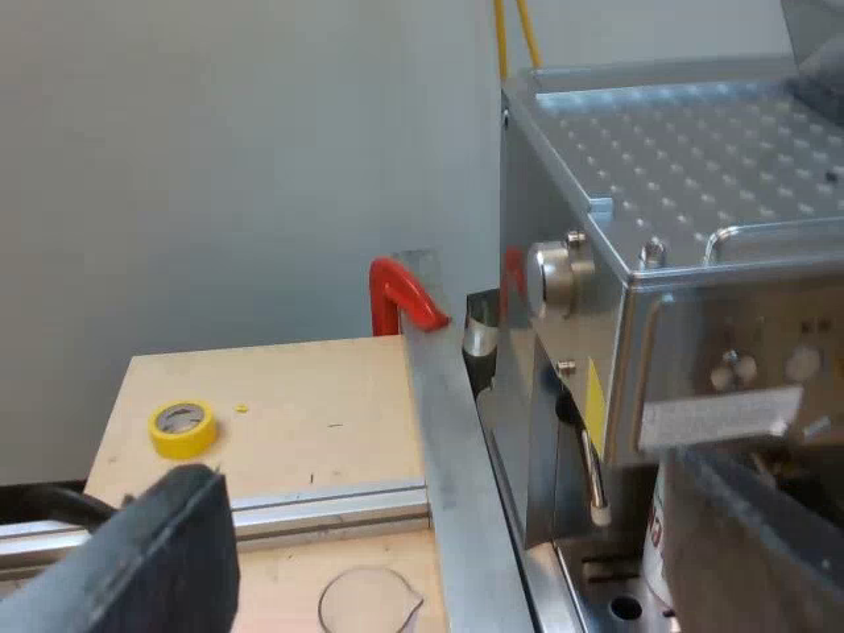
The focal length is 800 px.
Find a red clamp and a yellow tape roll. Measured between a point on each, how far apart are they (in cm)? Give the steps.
Red clamp: pixel (393, 286), depth ≈ 79.3 cm
Yellow tape roll: pixel (182, 427), depth ≈ 69.7 cm
Difference across the image ≈ 22.0 cm
Depth difference = 79.3 - 69.7 = 9.6 cm
Straight-line distance = √(difference across the image² + depth difference²) = √(22.0² + 9.6²) = 24.0 cm
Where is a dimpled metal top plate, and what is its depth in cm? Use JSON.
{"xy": [693, 158], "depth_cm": 39.0}
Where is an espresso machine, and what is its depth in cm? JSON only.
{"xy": [673, 289], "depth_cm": 30.3}
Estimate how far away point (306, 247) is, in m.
0.88
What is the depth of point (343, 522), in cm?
61.3
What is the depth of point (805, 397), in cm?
34.3
